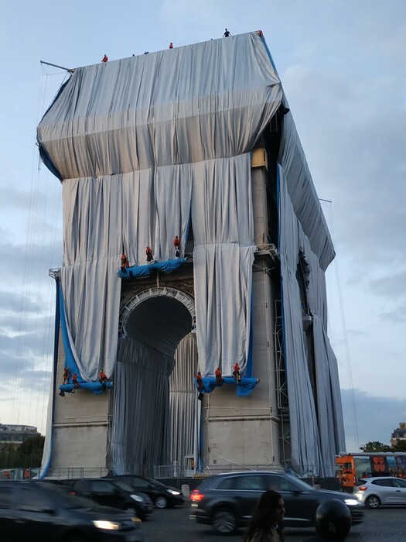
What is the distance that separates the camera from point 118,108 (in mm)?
39000

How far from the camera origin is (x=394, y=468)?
36.5m

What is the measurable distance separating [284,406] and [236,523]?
18957 millimetres

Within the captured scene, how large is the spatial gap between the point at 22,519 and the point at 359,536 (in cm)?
831

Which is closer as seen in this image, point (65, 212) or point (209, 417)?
point (209, 417)

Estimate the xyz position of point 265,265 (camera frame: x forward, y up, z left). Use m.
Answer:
(35.41, 0.28, -3.53)

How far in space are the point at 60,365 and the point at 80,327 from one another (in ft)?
8.90

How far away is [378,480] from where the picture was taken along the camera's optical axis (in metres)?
25.2

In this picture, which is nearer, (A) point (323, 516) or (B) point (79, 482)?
(A) point (323, 516)

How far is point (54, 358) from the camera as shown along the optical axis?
3766 centimetres

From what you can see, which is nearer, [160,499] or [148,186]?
[160,499]

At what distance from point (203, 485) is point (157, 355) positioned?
86.1 feet

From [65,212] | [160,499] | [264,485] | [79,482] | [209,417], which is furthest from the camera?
[65,212]

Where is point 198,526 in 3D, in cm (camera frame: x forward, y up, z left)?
(1838, -746, 14)

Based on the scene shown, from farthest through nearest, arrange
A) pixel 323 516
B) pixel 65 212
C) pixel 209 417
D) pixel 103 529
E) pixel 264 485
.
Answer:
pixel 65 212, pixel 209 417, pixel 264 485, pixel 103 529, pixel 323 516

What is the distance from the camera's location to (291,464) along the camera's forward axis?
33.1m

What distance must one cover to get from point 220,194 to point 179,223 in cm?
294

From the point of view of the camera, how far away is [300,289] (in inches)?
1934

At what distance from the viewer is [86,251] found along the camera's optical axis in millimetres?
38062

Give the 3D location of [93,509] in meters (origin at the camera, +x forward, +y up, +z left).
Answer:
(12.62, -4.80, 2.19)

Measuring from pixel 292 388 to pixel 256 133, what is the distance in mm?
14543

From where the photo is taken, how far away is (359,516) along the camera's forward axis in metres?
16.3

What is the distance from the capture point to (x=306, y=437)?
3572cm
